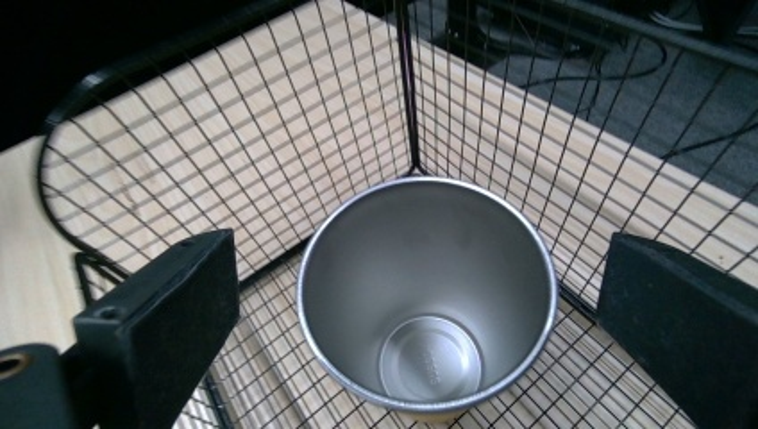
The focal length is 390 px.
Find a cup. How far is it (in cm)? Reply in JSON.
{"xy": [429, 294], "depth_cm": 19.2}
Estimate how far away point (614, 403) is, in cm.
19.7
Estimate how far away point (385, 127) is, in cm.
34.2
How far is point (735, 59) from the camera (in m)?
0.115
